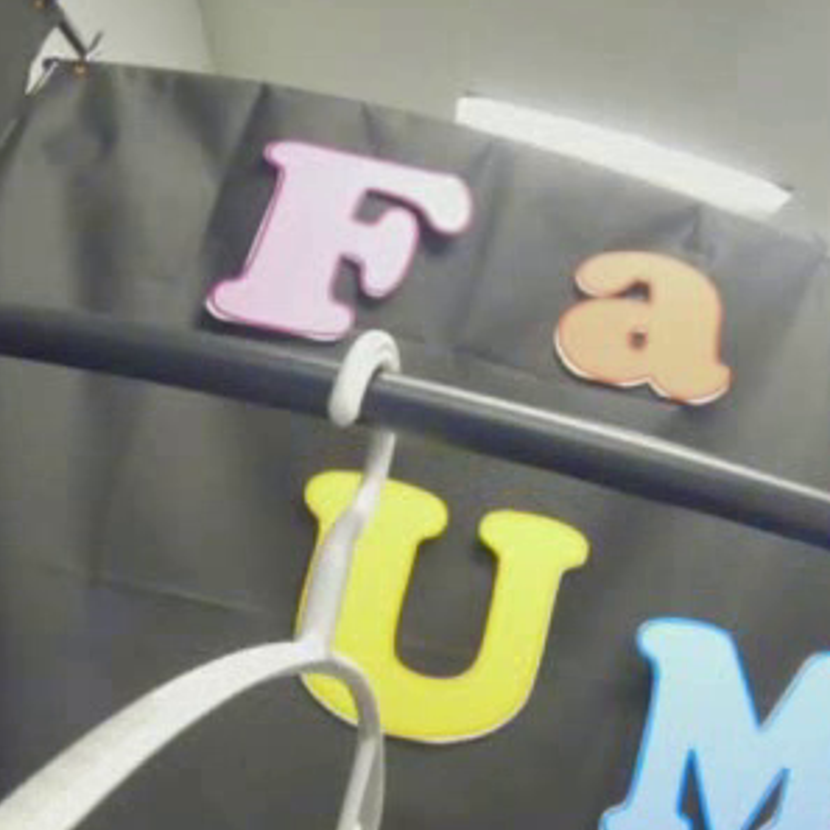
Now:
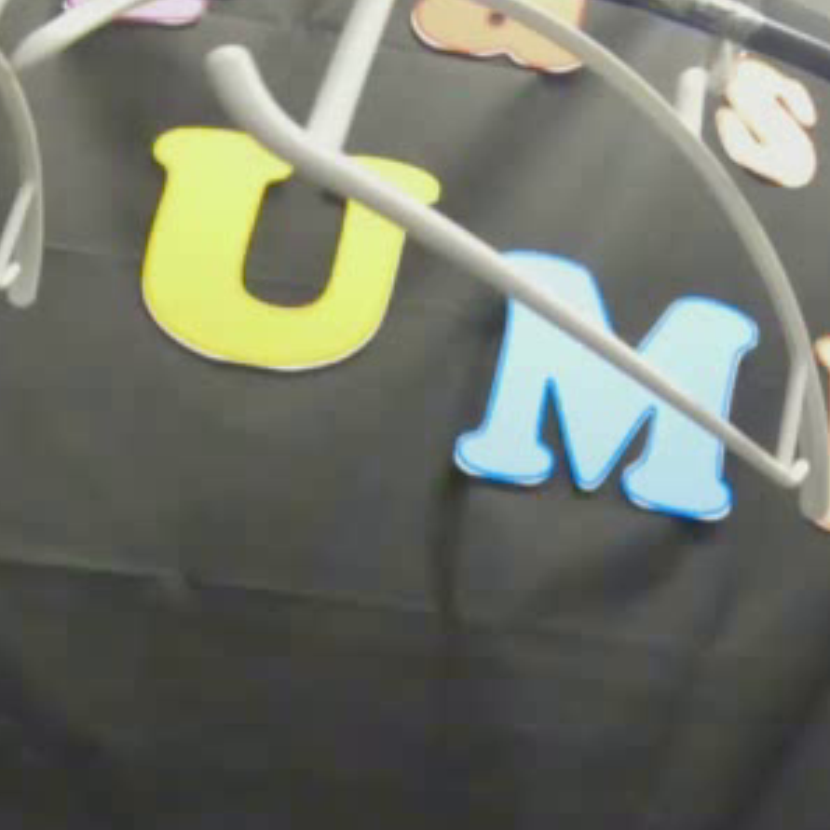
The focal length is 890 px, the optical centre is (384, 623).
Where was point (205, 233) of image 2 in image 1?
[358, 594]
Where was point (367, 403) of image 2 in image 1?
[516, 776]
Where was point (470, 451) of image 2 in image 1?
[615, 824]
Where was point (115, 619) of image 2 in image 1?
out of view
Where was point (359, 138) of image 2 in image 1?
[508, 486]
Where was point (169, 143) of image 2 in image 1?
[320, 489]
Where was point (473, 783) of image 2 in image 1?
out of view
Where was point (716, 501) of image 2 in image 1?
out of view
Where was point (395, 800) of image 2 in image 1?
out of view
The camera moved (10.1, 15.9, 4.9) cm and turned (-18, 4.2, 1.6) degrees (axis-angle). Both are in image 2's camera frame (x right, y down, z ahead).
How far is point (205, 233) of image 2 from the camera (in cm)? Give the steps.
Match in image 1: (358, 594)
Lens distortion: too large to triangulate
Depth ≈ 92.5 cm
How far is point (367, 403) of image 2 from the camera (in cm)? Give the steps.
Match in image 1: (516, 776)
Lens distortion: too large to triangulate
Depth ≈ 99.7 cm
